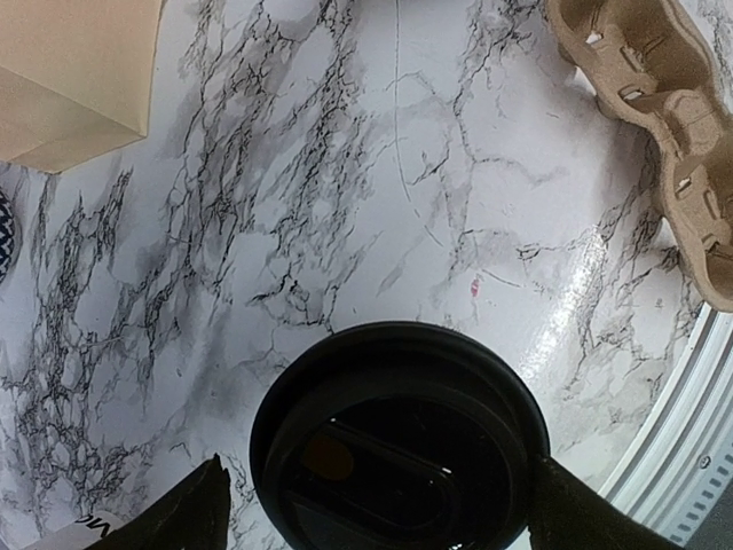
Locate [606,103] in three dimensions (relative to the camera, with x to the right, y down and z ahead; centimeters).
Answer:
(11.6, -8.9, 15.4)

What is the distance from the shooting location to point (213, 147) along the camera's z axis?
21.9 cm

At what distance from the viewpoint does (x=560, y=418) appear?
20.0 centimetres

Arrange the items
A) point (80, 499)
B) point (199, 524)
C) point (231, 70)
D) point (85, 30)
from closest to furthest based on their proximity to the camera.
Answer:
point (199, 524) → point (85, 30) → point (231, 70) → point (80, 499)

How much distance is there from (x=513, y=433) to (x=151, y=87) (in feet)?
0.98

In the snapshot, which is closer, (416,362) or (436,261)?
(416,362)

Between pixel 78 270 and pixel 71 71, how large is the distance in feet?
0.49

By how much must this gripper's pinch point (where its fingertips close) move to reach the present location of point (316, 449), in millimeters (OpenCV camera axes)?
(-16, -10, 0)

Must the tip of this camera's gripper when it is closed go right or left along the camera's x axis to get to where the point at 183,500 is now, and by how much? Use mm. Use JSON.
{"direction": "left", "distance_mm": 43}

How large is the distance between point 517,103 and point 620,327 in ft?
0.47

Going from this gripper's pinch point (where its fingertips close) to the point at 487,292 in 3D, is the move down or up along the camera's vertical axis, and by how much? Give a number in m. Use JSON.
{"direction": "up", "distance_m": 0.048}

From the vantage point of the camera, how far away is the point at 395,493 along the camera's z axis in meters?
0.09

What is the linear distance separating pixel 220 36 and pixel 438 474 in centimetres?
28.4

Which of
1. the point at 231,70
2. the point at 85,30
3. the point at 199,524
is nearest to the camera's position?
the point at 199,524

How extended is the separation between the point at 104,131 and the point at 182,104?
0.06m

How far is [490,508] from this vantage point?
0.283ft

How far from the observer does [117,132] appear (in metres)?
0.21

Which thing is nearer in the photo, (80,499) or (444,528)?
(444,528)

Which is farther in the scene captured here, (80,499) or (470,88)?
(80,499)

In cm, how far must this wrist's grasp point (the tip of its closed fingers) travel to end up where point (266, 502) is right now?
3.3

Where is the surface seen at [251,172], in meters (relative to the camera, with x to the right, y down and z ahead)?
(-0.073, -0.066, 0.217)

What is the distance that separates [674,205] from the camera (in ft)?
0.49

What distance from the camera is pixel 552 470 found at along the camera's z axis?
0.08 metres

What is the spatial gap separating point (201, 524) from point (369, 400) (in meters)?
0.05

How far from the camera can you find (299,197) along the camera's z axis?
0.21 metres

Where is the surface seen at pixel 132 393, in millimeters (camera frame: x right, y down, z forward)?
(-171, 78, 231)

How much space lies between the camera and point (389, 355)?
95 mm
